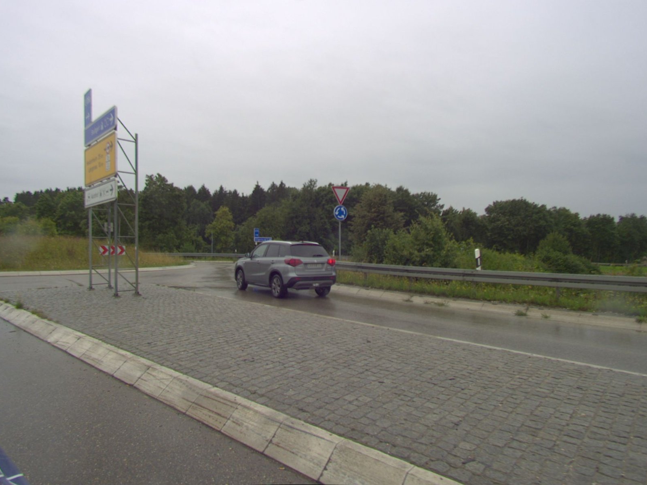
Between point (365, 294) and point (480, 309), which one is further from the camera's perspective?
point (365, 294)

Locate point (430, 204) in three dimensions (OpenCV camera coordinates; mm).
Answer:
(19186, -6689, 73976)

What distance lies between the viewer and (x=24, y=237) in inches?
871

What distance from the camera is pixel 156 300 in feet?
28.2

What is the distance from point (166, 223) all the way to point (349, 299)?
155 ft

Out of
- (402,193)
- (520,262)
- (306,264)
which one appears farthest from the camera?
(402,193)

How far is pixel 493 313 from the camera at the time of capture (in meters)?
10.5

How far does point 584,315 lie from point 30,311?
10.8 metres

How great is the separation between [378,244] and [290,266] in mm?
13452

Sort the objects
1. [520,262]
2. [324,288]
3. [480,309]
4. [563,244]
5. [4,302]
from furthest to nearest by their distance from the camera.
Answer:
1. [563,244]
2. [520,262]
3. [324,288]
4. [480,309]
5. [4,302]

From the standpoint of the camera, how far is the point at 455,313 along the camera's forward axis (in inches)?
441

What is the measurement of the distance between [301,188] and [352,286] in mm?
51332

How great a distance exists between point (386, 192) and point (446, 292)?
19.2 meters

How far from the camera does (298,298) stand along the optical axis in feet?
36.5

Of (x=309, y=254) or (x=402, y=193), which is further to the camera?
(x=402, y=193)

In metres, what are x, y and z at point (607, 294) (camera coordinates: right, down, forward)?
(7.26, 1.30, 10.75)

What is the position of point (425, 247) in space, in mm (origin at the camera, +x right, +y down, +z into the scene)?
(4456, 237, 17933)

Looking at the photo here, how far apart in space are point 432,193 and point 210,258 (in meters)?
44.3

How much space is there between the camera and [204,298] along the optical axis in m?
8.84

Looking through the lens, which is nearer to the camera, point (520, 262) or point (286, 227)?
point (520, 262)

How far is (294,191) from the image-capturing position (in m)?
65.5

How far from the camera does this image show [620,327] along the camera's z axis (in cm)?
865

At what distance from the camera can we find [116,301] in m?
8.38
